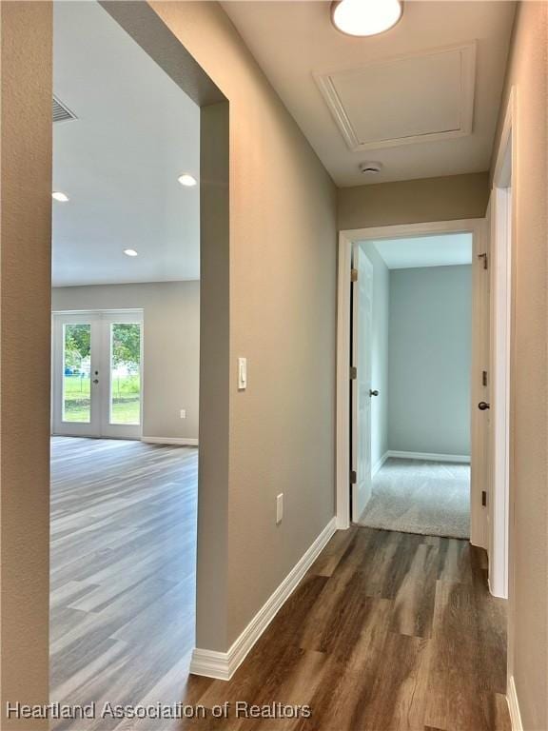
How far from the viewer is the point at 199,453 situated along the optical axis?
1793mm

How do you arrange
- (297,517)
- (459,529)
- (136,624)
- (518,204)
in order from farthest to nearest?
1. (459,529)
2. (297,517)
3. (136,624)
4. (518,204)

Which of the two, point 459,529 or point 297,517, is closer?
point 297,517

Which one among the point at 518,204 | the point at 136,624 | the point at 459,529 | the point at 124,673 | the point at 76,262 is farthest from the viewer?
the point at 76,262

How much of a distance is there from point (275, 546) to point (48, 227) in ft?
5.84

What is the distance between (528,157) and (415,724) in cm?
175

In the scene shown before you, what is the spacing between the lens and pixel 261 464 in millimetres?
2059

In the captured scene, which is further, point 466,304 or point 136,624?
point 466,304

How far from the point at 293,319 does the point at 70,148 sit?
70.7 inches

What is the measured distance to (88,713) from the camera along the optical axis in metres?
1.56

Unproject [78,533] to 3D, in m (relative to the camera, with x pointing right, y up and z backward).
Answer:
(-1.34, -1.15, -3.27)

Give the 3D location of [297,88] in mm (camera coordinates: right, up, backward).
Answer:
(107, 1268, -2186)

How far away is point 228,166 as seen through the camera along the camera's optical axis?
175 cm

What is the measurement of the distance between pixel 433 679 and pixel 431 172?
9.20ft

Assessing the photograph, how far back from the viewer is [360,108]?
2350 mm

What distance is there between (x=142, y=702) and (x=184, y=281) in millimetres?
6062

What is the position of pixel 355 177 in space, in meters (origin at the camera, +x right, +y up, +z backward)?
(0.55, 1.27, -3.22)

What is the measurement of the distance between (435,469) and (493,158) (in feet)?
12.3

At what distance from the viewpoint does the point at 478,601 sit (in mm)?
2346

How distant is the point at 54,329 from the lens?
796cm

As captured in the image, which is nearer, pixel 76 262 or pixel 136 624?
pixel 136 624

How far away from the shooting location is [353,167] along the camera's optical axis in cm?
307

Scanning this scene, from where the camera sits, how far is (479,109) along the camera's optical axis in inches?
92.2
